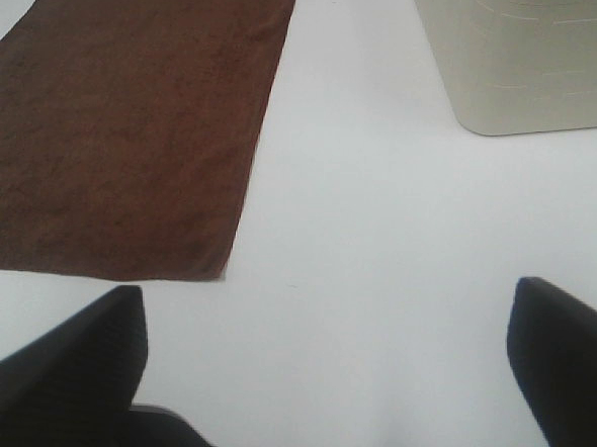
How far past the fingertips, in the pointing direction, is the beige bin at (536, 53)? approx. 0.293 m
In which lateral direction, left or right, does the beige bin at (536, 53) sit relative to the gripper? right
